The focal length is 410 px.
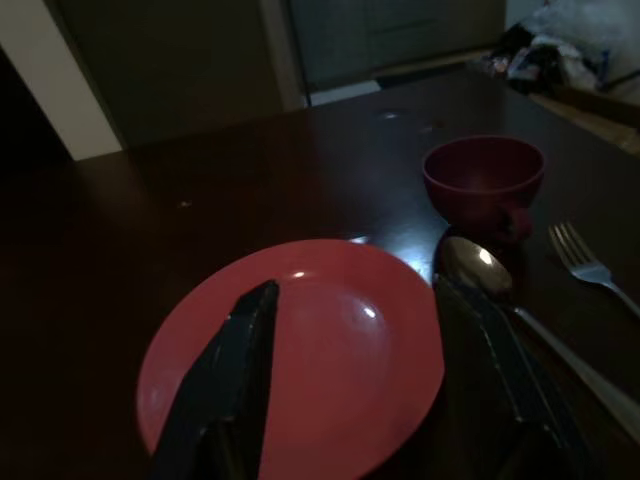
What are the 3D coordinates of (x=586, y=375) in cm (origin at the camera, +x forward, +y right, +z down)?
(22.8, 14.8, 7.7)

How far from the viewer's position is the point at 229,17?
960 millimetres

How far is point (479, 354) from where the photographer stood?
0.080m

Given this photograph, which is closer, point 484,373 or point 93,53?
point 484,373

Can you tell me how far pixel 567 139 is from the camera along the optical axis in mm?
454

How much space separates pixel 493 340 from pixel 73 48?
3.853 feet

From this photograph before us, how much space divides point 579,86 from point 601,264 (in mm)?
1214

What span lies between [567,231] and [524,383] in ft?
1.009

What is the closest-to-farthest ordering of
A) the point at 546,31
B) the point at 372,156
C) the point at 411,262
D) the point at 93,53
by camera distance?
1. the point at 411,262
2. the point at 372,156
3. the point at 93,53
4. the point at 546,31

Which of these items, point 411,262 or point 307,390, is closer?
point 307,390

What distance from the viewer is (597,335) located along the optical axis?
0.250 meters

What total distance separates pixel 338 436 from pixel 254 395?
0.168 metres

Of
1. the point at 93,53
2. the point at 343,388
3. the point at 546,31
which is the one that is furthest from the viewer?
the point at 546,31

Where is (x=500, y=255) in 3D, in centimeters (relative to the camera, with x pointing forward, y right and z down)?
(32.1, 13.9, 1.3)

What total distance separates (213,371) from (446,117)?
569 mm

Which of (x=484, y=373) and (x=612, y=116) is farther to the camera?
(x=612, y=116)

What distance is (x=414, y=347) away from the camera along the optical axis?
0.835ft

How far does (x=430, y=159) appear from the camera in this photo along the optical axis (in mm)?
355

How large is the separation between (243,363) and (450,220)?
288 mm

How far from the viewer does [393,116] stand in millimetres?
614

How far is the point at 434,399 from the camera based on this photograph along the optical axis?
22.2cm

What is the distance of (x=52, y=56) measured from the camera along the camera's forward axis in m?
0.936

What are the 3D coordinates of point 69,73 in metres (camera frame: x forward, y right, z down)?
(0.959, -0.602, -0.391)
